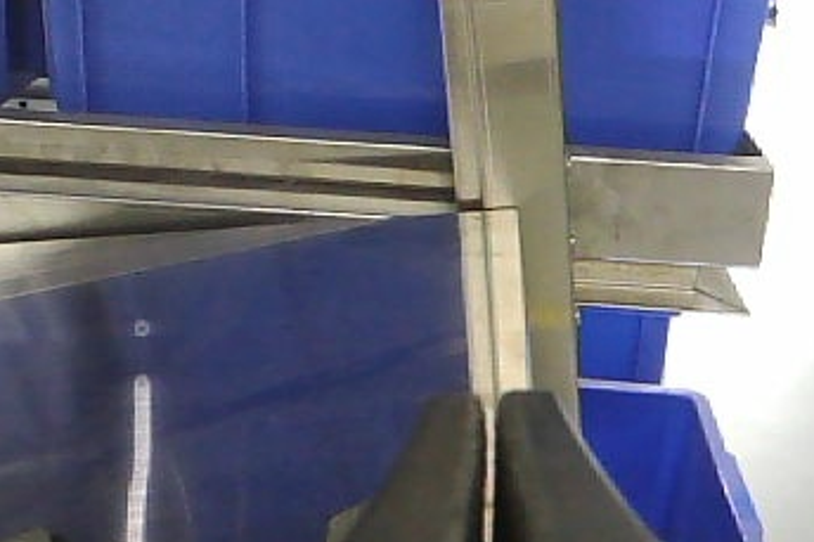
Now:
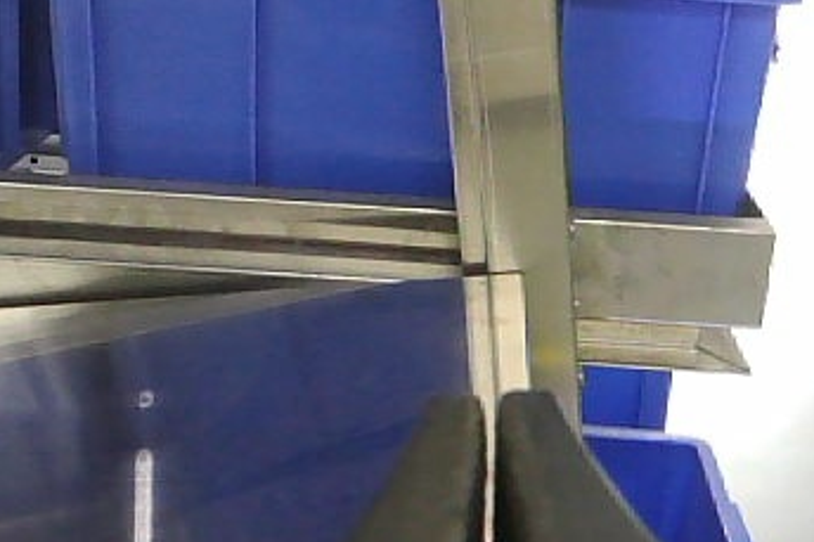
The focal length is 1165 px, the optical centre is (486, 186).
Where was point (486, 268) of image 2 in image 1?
[481, 204]
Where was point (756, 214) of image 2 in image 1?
[754, 152]
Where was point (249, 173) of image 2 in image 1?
[241, 110]
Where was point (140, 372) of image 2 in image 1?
[131, 304]
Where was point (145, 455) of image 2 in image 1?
[140, 380]
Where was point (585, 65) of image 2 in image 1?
[582, 0]
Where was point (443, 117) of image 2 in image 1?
[438, 53]
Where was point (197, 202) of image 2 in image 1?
[188, 138]
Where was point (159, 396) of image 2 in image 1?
[153, 325]
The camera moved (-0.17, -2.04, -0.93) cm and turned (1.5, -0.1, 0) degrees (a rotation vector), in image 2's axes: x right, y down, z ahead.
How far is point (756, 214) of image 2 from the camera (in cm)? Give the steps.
Match in image 1: (754, 152)
Lens distortion: small
With the camera's turn undone = (754, 152) rotated by (-1.5, 0.1, 0) degrees = (756, 183)
Parallax in y = 183 − 214 = -31 px
Pixels from centre = 183 − 186 = -3 px
Depth = (focal length × move down − pixels from centre × move ahead) / parallax = (1165 × (-2.04) − (-3) × (-0.93)) / (-31) = (-2376.6 − 2.79) / (-31) = -2379.39 / (-31) = 76.8 cm
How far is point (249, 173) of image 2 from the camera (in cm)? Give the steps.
Match in image 1: (241, 110)
Lens distortion: small
With the camera's turn undone = (241, 110) rotated by (-1.5, 0.1, 0) degrees = (243, 141)
Parallax in y = 141 − 173 = -32 px
Pixels from centre = 141 − 186 = -45 px
Depth = (focal length × move down − pixels from centre × move ahead) / parallax = (1165 × (-2.04) − (-45) × (-0.93)) / (-32) = (-2376.6 − 41.85) / (-32) = -2418.45 / (-32) = 75.6 cm
